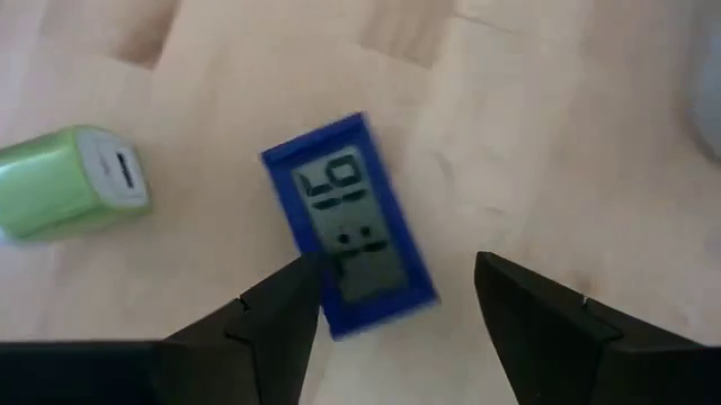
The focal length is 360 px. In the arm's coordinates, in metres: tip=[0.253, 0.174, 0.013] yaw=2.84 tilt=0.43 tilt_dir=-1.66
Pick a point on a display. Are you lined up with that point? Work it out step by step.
Display: at (350, 225)
Where the gripper would land: (397, 266)
Offset right in the image ~ -0.014 m
Offset up in the image ~ 0.012 m
Image right, in the arm's axes = (cos(yaw), sin(yaw)) = (cos(2.84), sin(2.84)) = (-0.955, 0.297)
Image up, in the arm's axes = (-sin(yaw), cos(yaw)) = (-0.297, -0.955)
Move = offset right * image right + offset up * image up = -0.014 * (-0.955, 0.297) + 0.012 * (-0.297, -0.955) = (0.010, -0.016) m
Target = tip + move = (0.253, 0.174) + (0.010, -0.016) = (0.263, 0.158) m
Distance to move = sqrt(0.010**2 + (-0.016)**2) = 0.019 m
Lined up (within 0.02 m)? 0.019 < 0.02, so yes
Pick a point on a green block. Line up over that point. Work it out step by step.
Green block: at (73, 179)
Where the gripper would land: (397, 266)
Offset right in the image ~ -0.094 m
Offset up in the image ~ 0.026 m
Image right, in the arm's axes = (cos(yaw), sin(yaw)) = (cos(2.84), sin(2.84)) = (-0.955, 0.297)
Image up, in the arm's axes = (-sin(yaw), cos(yaw)) = (-0.297, -0.955)
Move = offset right * image right + offset up * image up = -0.094 * (-0.955, 0.297) + 0.026 * (-0.297, -0.955) = (0.082, -0.053) m
Target = tip + move = (0.253, 0.174) + (0.082, -0.053) = (0.335, 0.121) m
Distance to move = sqrt(0.082**2 + (-0.053)**2) = 0.098 m
Lined up before the move (within 0.02 m)? 0.098 >= 0.02, so no
